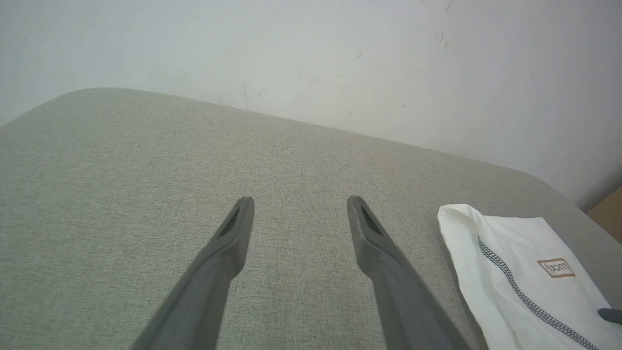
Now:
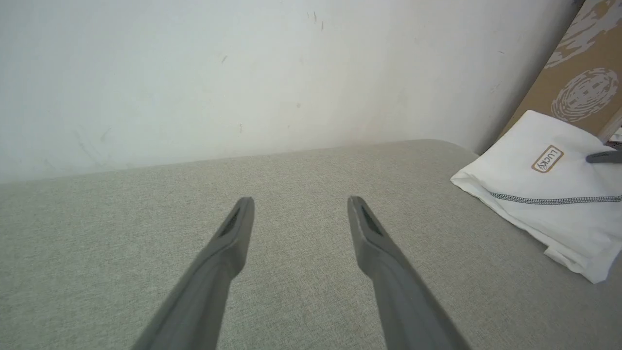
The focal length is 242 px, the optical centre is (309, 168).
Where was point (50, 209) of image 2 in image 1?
[239, 121]
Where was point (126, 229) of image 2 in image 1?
[282, 143]
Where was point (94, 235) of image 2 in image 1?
[265, 140]
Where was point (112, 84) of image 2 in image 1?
[280, 57]
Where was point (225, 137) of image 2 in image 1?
[336, 115]
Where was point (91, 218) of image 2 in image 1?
[262, 132]
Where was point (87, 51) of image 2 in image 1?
[274, 31]
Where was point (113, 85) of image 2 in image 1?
[281, 58]
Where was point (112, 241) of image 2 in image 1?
[275, 146]
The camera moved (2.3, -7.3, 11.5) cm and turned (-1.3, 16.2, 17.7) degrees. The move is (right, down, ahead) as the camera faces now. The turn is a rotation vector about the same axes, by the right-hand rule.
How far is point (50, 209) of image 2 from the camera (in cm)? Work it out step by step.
Same point in image 1: (239, 121)
Lens distortion: too large to triangulate
Depth by eye ≈ 23.5 cm
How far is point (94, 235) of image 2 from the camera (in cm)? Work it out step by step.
Same point in image 1: (265, 140)
Lens distortion: too large to triangulate
Depth by eye ≈ 21.3 cm
